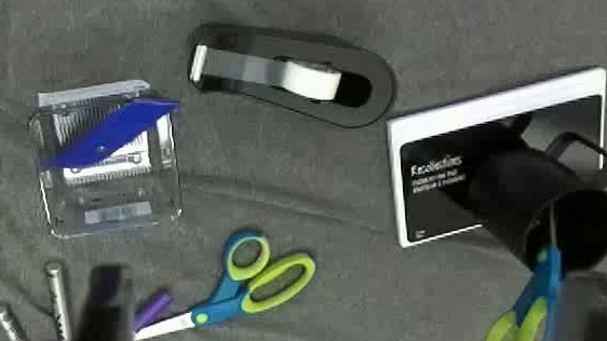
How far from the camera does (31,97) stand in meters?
0.618

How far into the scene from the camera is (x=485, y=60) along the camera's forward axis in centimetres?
72.0

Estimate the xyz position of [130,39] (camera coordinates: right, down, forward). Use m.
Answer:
(-0.138, -0.105, 0.624)

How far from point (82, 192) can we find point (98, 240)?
1.88 inches

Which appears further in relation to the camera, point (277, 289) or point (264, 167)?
point (277, 289)

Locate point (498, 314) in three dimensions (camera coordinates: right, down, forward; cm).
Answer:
(19.6, 14.8, 83.2)

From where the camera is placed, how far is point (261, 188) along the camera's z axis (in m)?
0.703

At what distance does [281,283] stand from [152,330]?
5.05 inches

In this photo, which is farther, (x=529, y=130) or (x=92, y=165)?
(x=529, y=130)

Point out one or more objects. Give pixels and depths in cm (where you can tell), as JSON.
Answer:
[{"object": "black cup", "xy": [517, 194], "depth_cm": 68.4}, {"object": "scissors", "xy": [540, 313]}]

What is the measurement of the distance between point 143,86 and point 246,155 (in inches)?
4.33

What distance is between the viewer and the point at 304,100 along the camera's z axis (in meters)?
0.631

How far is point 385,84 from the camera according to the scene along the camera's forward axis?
2.075 feet

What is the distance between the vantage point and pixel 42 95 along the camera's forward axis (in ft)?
2.032

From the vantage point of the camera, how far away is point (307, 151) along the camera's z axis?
0.704 meters

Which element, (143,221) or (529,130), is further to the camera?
(529,130)

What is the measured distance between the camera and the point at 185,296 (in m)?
0.721

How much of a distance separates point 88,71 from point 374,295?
35.1 cm
